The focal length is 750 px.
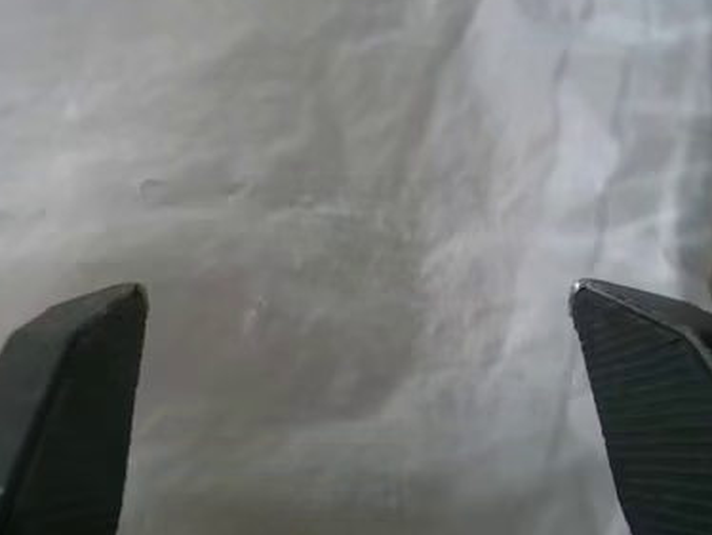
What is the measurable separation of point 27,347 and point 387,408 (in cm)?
5.8

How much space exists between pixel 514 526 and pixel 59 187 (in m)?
0.086

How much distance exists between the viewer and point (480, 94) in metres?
0.155

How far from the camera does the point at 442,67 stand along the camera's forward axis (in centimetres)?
15.8

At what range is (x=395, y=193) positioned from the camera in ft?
0.454

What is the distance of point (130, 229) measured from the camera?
0.382 ft

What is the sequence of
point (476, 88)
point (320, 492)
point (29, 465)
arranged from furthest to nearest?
1. point (476, 88)
2. point (320, 492)
3. point (29, 465)

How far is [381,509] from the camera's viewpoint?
0.345 feet

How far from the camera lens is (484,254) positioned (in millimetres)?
134

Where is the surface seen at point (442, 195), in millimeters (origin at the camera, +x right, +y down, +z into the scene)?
(16, -13, 140)

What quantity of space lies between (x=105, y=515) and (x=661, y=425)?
0.196 feet

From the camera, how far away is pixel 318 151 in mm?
139

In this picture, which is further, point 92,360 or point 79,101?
point 79,101

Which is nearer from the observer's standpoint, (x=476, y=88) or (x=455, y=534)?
(x=455, y=534)

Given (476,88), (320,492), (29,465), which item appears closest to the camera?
(29,465)

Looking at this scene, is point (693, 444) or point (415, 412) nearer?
point (693, 444)

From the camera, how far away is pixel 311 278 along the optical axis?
0.124 metres

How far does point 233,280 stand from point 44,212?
32mm

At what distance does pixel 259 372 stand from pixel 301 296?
15 millimetres

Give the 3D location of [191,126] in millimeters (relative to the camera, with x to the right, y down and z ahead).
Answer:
(-30, -26, 133)

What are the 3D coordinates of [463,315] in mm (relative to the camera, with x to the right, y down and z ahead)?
(18, 8, 126)

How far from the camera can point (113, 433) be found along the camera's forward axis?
0.080 metres

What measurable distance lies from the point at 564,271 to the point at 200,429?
0.068 meters
